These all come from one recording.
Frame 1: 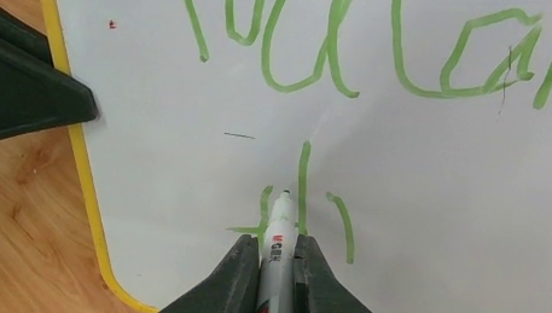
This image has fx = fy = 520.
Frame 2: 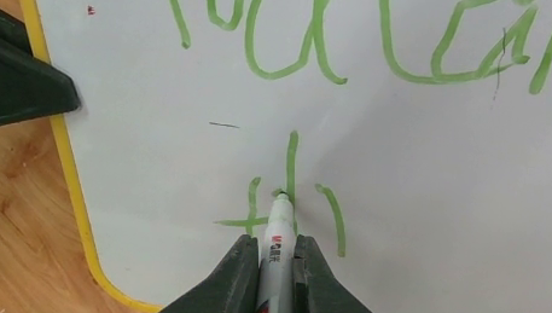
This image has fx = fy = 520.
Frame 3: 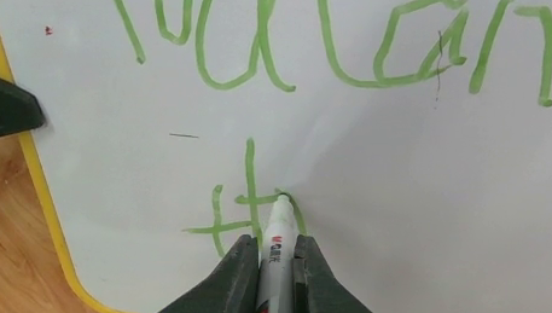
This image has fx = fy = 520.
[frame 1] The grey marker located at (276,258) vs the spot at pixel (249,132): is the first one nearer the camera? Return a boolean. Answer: True
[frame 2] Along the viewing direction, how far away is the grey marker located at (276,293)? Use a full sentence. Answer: The grey marker located at (276,293) has a depth from the camera of 11.5 centimeters.
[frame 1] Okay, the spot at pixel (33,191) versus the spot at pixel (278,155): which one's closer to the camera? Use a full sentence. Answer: Out of the spot at pixel (33,191) and the spot at pixel (278,155), closest to the camera is the spot at pixel (278,155).
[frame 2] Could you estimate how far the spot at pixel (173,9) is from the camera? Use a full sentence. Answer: The distance from the camera to the spot at pixel (173,9) comes out to 16.9 centimeters.
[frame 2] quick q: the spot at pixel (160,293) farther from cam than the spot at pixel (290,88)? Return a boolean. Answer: True
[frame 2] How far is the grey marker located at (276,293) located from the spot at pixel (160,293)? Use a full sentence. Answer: In the real scene, the grey marker located at (276,293) and the spot at pixel (160,293) are separated by 13.9 centimeters, point to point.
